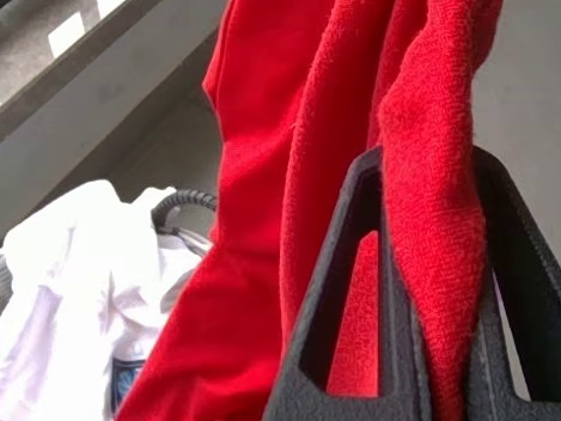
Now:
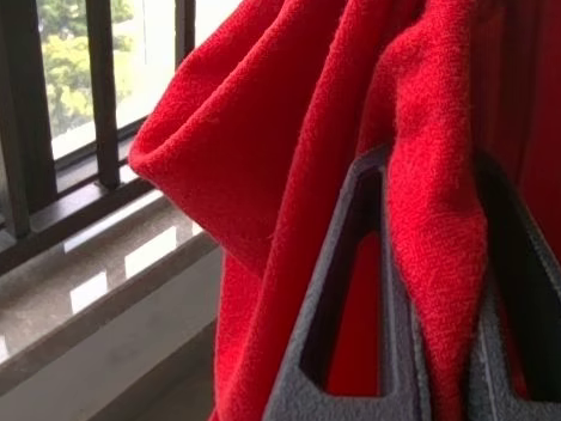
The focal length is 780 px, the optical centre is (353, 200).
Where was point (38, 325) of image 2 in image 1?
[29, 67]
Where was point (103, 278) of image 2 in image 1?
[79, 17]
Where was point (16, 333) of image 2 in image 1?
[9, 75]
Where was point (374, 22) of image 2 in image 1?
moved
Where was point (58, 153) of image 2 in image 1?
out of view
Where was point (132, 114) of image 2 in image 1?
out of view
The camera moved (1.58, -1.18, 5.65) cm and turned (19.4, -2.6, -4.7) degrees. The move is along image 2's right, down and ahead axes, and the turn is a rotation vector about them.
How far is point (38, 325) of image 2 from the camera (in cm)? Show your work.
In image 1: (29, 67)
Lens distortion: small
With the camera's turn undone = (29, 67) rotated by (-19.4, 2.6, 4.7) degrees = (72, 309)
Parallax in x = 72 − 38 = 34 px
Pixels from centre = 72 − 353 = -281 px
Depth = (focal length × move right − pixels from centre × move ahead) / parallax = (780 × 1.58 − (-281) × 5.65) / 34 = (1232.4 − (-1587.65)) / 34 = 2820.05 / 34 = 82.9 cm
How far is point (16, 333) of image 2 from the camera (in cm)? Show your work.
In image 1: (9, 75)
Lens distortion: small
With the camera's turn undone = (9, 75) rotated by (-19.4, 2.6, 4.7) degrees = (52, 315)
Parallax in x = 52 − 16 = 36 px
Pixels from centre = 52 − 353 = -301 px
Depth = (focal length × move right − pixels from centre × move ahead) / parallax = (780 × 1.58 − (-301) × 5.65) / 36 = (1232.4 − (-1700.65)) / 36 = 2933.05 / 36 = 81.5 cm
